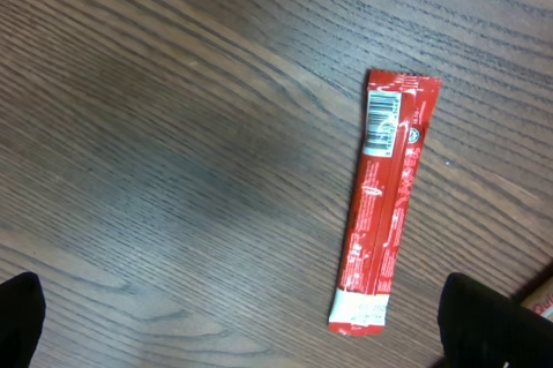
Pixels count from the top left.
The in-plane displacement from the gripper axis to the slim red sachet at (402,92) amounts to 84 millimeters right and 21 millimeters up.
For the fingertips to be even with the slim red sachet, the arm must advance 113 millimeters.
